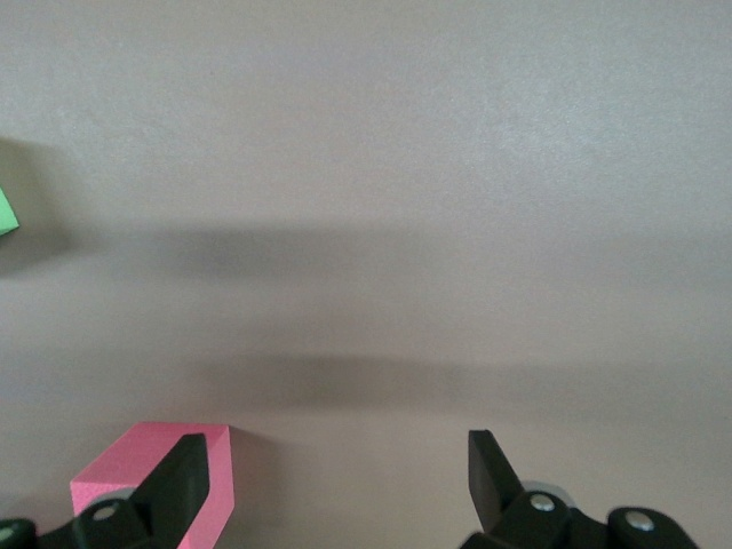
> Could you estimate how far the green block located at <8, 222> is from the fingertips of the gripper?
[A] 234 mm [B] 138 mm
A
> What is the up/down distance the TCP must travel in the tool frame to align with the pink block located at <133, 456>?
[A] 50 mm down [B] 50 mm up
A
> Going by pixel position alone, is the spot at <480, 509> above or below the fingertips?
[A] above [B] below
B
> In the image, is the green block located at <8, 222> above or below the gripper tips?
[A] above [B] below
A
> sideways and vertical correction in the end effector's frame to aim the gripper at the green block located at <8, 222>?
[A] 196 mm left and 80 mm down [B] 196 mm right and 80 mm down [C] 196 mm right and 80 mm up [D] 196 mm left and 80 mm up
D
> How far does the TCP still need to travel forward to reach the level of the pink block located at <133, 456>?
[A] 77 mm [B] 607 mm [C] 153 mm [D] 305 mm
A
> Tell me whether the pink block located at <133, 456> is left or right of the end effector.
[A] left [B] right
A
